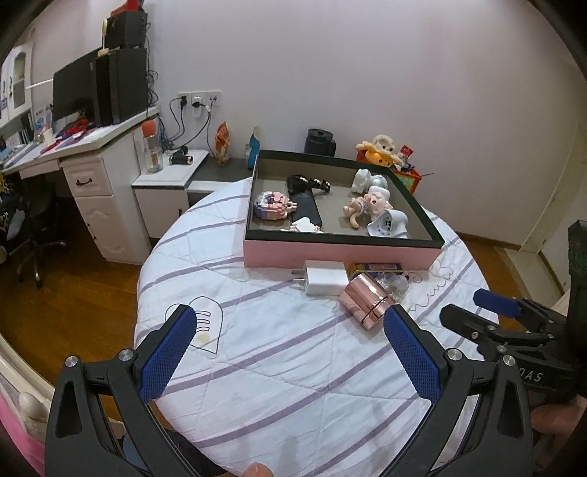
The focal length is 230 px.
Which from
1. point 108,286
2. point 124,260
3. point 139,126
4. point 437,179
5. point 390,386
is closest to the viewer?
point 390,386

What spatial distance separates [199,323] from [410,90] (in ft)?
4.44

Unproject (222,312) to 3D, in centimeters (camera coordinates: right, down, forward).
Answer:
(-6.8, 7.5, 22.2)

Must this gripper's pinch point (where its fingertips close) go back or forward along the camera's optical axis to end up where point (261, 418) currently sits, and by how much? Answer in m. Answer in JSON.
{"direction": "forward", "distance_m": 0.019}

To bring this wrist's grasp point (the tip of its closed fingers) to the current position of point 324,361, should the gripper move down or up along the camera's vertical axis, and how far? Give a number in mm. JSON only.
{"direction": "down", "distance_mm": 83}

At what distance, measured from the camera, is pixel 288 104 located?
1.00 meters

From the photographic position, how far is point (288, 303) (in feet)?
0.80

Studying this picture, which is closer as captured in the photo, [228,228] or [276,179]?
[228,228]

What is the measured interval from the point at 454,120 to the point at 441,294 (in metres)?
1.33

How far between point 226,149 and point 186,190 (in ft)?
1.06

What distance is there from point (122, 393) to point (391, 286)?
0.29 m

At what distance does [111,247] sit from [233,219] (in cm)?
106.2

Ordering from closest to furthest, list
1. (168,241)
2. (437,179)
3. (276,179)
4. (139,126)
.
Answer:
(168,241) → (276,179) → (139,126) → (437,179)

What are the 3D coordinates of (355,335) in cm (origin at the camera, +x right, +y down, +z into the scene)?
(7.3, 10.2, 22.2)

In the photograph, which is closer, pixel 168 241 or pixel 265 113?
pixel 168 241

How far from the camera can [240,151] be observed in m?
1.18

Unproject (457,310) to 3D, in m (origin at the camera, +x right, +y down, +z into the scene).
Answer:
(0.122, 0.050, 0.123)

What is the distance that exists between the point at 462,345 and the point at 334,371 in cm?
18.9

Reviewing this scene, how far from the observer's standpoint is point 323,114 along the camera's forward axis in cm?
103.5

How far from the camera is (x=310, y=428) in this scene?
14.6 centimetres

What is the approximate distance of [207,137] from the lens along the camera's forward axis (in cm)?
110.4

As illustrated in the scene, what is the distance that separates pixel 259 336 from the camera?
209 millimetres

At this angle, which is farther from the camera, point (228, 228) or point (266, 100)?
point (266, 100)

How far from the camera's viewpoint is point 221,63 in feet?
2.71

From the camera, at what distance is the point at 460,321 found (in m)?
0.12

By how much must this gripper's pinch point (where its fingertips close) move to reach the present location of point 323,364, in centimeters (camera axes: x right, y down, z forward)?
(3.5, 8.5, 6.4)

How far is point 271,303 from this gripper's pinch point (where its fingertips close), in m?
0.12
